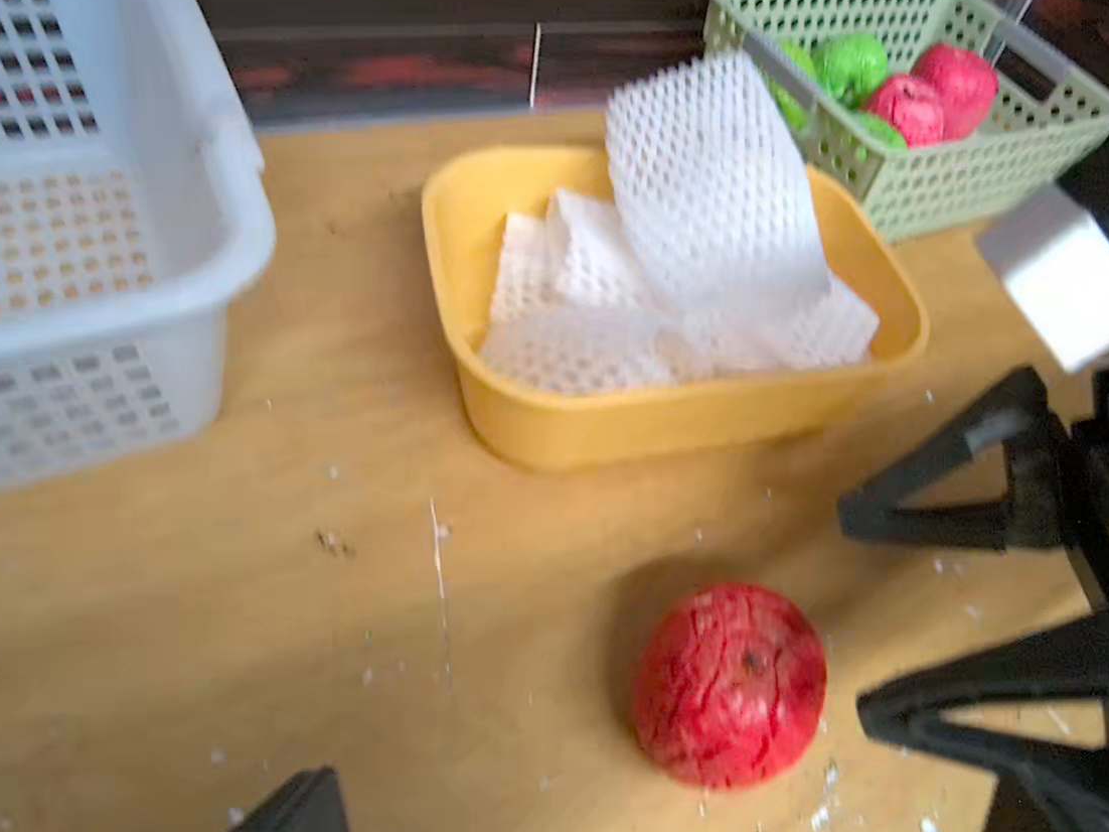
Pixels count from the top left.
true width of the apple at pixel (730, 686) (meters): 0.07
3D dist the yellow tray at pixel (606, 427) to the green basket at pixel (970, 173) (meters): 0.35
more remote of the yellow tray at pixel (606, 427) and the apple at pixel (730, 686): yellow tray
